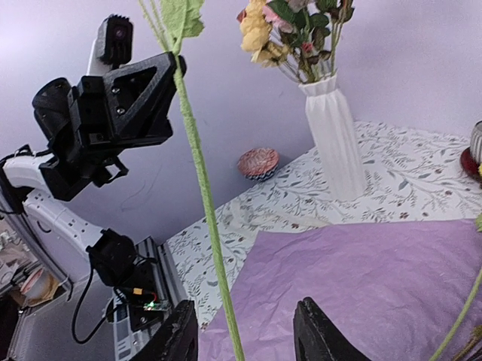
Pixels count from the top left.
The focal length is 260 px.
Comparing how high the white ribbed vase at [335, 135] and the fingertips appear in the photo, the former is higher.
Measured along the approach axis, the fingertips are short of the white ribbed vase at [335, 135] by 13.5 inches.
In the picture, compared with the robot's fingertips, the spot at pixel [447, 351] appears lower.
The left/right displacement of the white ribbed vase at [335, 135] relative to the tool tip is 6.3 inches to the right.
